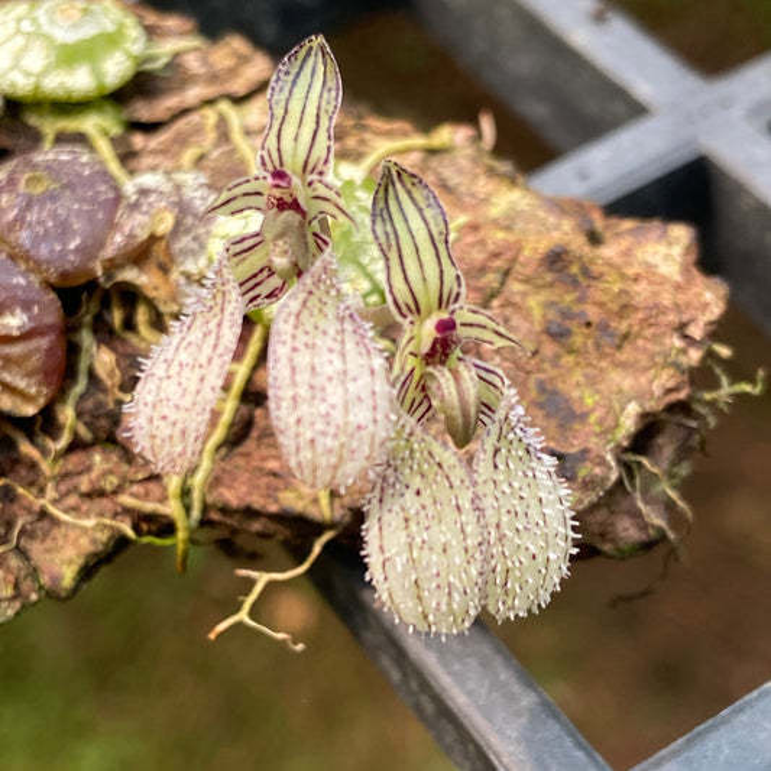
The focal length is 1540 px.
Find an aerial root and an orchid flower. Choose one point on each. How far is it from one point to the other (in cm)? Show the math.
Aerial root: at (259, 589), depth ≈ 8.1 cm
Orchid flower: at (428, 470), depth ≈ 6.5 cm
Offset in the image plane ≈ 1.1 cm
Depth offset = 8.1 − 6.5 = 1.6 cm
Total distance = √(offset in the image plane² + depth offset²) = √(1.1² + 1.6²) = 1.9 cm
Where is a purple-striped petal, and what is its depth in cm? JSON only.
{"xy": [326, 382], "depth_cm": 6.2}
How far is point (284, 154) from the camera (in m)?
0.067
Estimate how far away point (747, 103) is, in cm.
10.3
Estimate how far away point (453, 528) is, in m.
0.065
